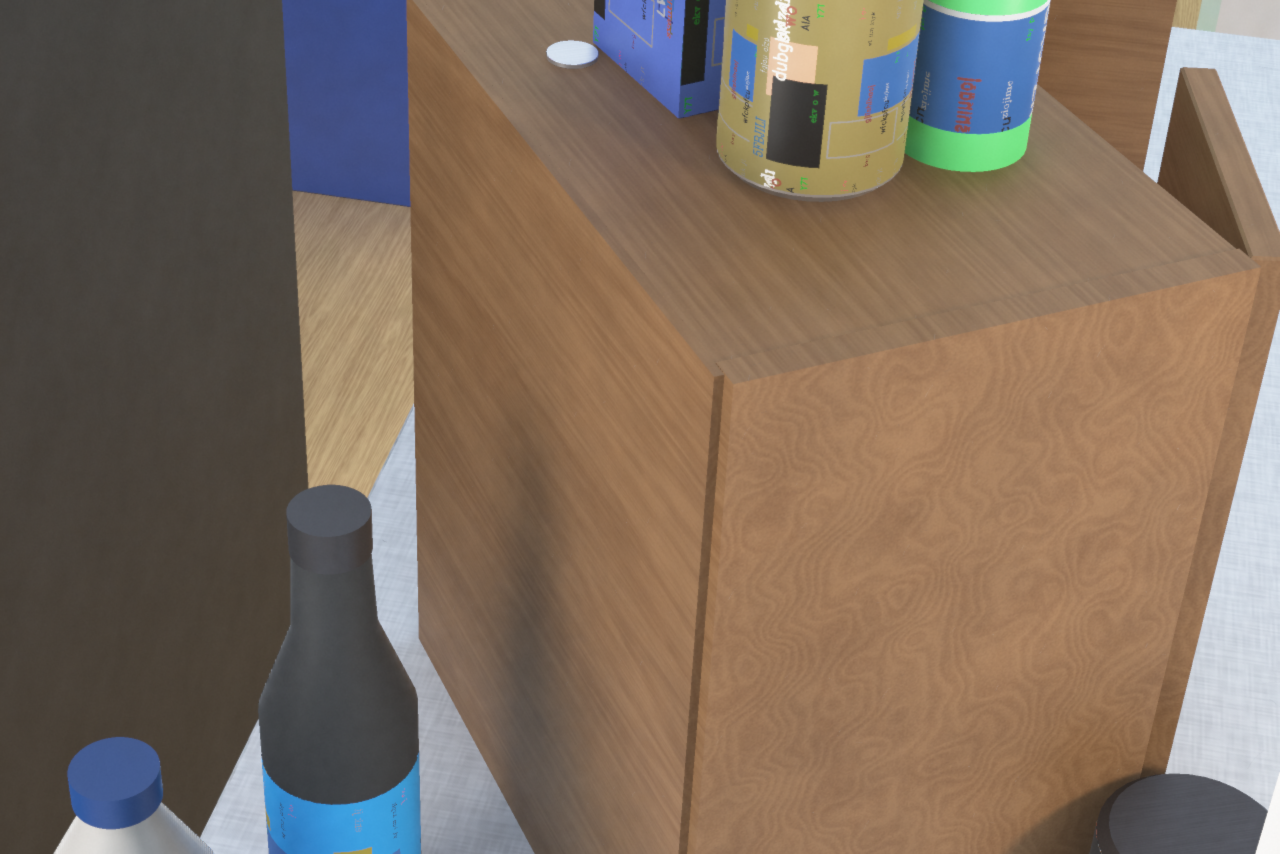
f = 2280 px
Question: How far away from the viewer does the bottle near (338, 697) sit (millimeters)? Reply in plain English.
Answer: The depth of the bottle near (338, 697) is 830mm.

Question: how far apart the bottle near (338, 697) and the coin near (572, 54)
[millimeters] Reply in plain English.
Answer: A string stretched from the bottle near (338, 697) to the coin near (572, 54) would measure 255mm.

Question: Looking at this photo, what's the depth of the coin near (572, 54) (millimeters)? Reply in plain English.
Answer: From where the picture was taken, the coin near (572, 54) is about 859mm away.

